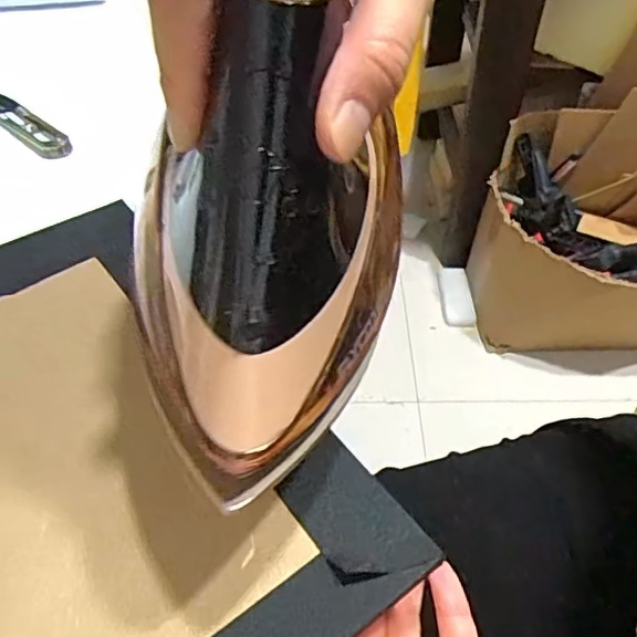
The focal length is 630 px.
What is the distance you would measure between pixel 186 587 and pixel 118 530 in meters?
0.032

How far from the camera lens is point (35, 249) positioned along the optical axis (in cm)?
32.1

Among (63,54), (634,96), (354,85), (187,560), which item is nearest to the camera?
(354,85)

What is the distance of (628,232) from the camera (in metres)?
1.076

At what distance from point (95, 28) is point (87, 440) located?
46.3 cm

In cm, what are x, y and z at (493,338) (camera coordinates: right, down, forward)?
(34.5, 4.0, 123.2)

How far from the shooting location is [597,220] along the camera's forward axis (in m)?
1.088

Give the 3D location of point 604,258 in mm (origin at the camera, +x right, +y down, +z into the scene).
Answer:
(477, -100, 1040)

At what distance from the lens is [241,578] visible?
21.1cm

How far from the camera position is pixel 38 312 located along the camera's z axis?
0.292 m

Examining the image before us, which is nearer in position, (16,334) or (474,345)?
(16,334)

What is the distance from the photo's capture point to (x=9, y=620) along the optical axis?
20.0cm

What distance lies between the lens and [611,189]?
1.076 metres

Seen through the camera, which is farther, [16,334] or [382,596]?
[16,334]

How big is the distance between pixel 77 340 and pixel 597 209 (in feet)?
3.414

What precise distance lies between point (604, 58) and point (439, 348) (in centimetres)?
72.9

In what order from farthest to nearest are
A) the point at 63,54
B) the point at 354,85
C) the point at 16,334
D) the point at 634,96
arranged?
1. the point at 634,96
2. the point at 63,54
3. the point at 16,334
4. the point at 354,85

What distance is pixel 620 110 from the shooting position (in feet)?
3.363

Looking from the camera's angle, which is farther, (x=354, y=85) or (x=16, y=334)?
(x=16, y=334)

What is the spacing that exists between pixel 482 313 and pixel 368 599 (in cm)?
109.2

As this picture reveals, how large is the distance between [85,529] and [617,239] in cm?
106.8

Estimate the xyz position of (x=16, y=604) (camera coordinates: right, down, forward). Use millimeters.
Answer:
(-96, 91, 204)

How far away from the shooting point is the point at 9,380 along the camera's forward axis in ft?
0.871
